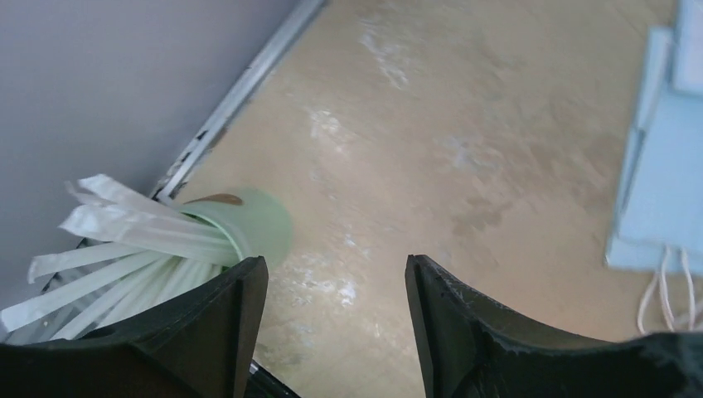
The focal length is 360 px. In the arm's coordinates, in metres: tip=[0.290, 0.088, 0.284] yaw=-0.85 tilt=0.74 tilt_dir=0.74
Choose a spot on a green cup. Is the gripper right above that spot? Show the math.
Green cup: at (247, 213)
Spot straight below the gripper: (353, 201)
Error right in the image ≈ -0.094 m
Error up in the image ≈ -0.003 m
Image right, in the arm's axes = (cos(yaw), sin(yaw)) = (cos(-0.85), sin(-0.85)) = (0.660, -0.751)
Image up, in the arm's axes = (-sin(yaw), cos(yaw)) = (0.751, 0.660)
Move = error right × image right + error up × image up = -0.094 × (0.660, -0.751) + (-0.003) × (0.751, 0.660) = (-0.064, 0.069) m
Target = tip + move = (0.290, 0.088) + (-0.064, 0.069) = (0.226, 0.157) m
Distance to move = √((-0.064)² + 0.069²) = 0.094 m
Lined up (within 0.02 m)? 0.094 ≥ 0.02, so no
